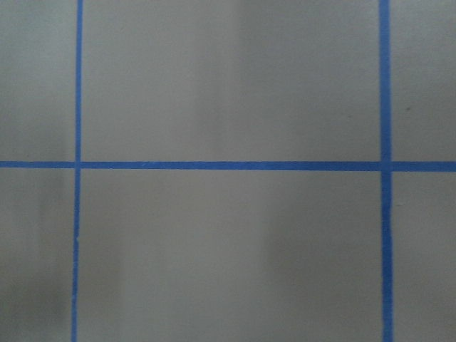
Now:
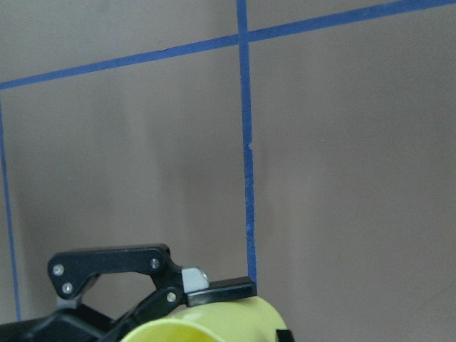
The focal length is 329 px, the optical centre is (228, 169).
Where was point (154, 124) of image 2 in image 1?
[19, 213]
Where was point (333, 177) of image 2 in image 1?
[123, 267]
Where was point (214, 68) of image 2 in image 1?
[60, 181]
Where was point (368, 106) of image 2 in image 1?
[143, 223]
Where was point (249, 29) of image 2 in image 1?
[81, 160]
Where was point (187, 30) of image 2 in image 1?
[45, 152]
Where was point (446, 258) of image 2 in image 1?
[179, 328]
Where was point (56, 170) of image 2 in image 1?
out of view
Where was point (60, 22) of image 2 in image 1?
out of view
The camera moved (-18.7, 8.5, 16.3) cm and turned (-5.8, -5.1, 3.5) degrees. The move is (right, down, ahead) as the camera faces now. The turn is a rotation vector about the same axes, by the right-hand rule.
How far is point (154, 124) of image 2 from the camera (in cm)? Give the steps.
In image 1: (19, 213)
Lens distortion: small
Without the rotation = (19, 213) rotated by (5.8, 5.1, -3.5) degrees = (62, 189)
Disparity in x = 62 - 154 = -92 px
Pixels from centre = 62 - 228 = -166 px
Depth = (focal length * move right - pixels from centre * move ahead) / disparity = (329 * (-18.7) - (-166) * 16.3) / (-92) = (-6152.3 - (-2705.8)) / (-92) = -3446.5 / (-92) = 37.5 cm
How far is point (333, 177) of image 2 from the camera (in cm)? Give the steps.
In image 1: (123, 267)
Lens distortion: small
Without the rotation = (123, 267) rotated by (5.8, 5.1, -3.5) degrees = (161, 235)
Disparity in x = 161 - 333 = -172 px
Pixels from centre = 161 - 228 = -67 px
Depth = (focal length * move right - pixels from centre * move ahead) / disparity = (329 * (-18.7) - (-67) * 16.3) / (-172) = (-6152.3 - (-1092.1)) / (-172) = -5060.2 / (-172) = 29.4 cm
